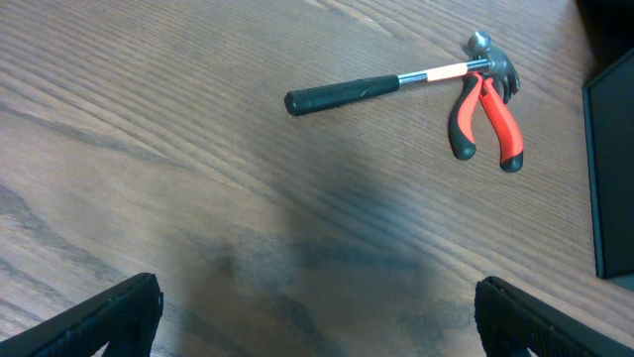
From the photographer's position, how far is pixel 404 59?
0.860ft

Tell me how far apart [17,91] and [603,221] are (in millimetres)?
382

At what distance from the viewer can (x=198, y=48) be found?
9.11 inches

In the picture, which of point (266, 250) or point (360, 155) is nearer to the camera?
point (266, 250)

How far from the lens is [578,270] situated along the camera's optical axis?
20.2cm

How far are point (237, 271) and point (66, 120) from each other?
13.8 cm

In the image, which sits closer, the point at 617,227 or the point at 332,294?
the point at 332,294

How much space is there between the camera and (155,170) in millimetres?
186

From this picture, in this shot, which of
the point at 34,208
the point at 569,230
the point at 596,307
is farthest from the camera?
the point at 569,230

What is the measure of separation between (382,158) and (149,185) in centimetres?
14.4

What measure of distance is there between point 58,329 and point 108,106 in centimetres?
17.7

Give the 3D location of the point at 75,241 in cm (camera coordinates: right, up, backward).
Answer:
(-12.5, -3.2, -16.3)

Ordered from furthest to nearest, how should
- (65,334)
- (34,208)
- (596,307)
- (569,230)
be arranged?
1. (569,230)
2. (596,307)
3. (34,208)
4. (65,334)

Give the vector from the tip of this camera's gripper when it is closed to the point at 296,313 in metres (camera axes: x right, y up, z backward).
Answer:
(-0.011, -0.035, -0.070)

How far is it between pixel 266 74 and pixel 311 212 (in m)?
0.108

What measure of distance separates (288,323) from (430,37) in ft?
0.839

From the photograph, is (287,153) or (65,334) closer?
(65,334)

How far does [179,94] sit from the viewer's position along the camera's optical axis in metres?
0.211

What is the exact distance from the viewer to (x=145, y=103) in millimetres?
204

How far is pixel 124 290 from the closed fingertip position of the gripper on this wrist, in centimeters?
5.1

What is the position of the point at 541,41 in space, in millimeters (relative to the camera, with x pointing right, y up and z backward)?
(213, 133, -306)

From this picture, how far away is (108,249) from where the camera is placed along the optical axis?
0.537 ft

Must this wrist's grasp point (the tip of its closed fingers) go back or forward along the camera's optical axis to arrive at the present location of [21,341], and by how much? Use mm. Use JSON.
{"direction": "back", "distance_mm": 38}

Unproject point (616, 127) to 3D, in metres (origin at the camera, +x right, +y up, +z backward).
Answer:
(0.206, 0.036, -0.221)

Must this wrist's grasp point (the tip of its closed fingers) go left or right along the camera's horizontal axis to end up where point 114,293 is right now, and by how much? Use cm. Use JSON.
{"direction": "left", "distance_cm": 4.9}

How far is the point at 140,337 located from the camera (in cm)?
8.5

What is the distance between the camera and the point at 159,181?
0.603 ft
